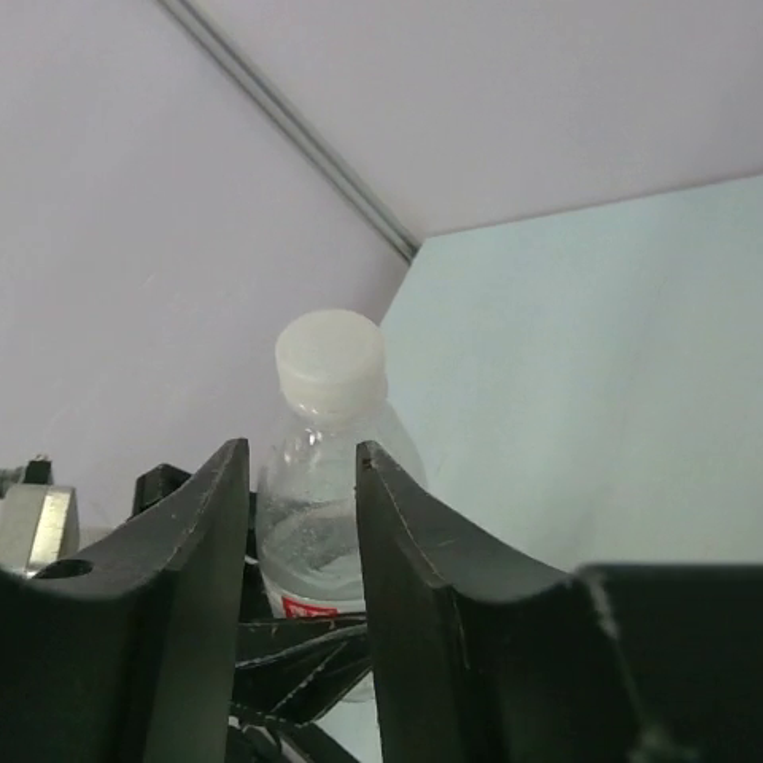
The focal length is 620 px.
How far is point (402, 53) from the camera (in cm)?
73.4
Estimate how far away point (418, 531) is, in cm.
9.1
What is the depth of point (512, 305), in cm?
79.9
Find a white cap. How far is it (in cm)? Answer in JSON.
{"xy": [328, 353], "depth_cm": 18.5}
